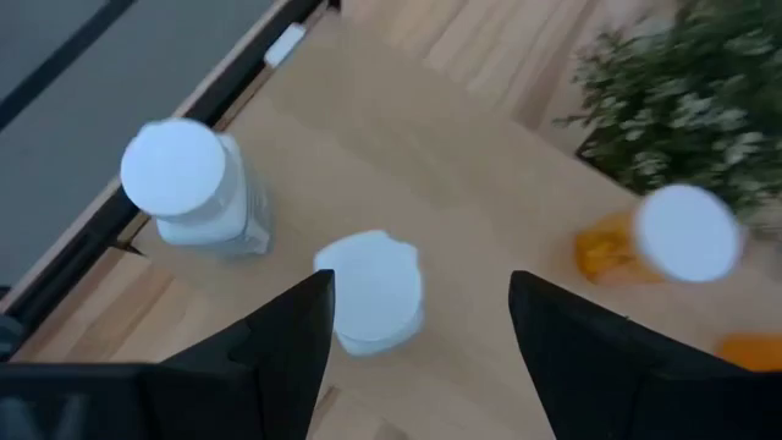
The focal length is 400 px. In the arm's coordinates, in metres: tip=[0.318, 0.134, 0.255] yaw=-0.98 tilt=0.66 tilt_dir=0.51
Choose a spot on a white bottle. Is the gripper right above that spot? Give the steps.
White bottle: pixel (369, 291)
Where the gripper would land: (414, 307)
Offset right in the picture: about -0.017 m
Offset up in the picture: about 0.005 m
Picture right, in the arm's axes = (cos(yaw), sin(yaw)) = (cos(-0.98), sin(-0.98)) = (0.557, -0.830)
Picture up, in the arm's axes = (-sin(yaw), cos(yaw)) = (0.830, 0.557)
Move = offset right * picture right + offset up * picture up = -0.017 * (0.557, -0.830) + 0.005 * (0.830, 0.557) = (-0.005, 0.017) m
Goal = tip + move = (0.318, 0.134) + (-0.005, 0.017) = (0.313, 0.151) m
Distance to move = sqrt((-0.005)^2 + 0.017^2) = 0.018 m
Lined up (within 0.02 m)? 0.018 < 0.02, so yes
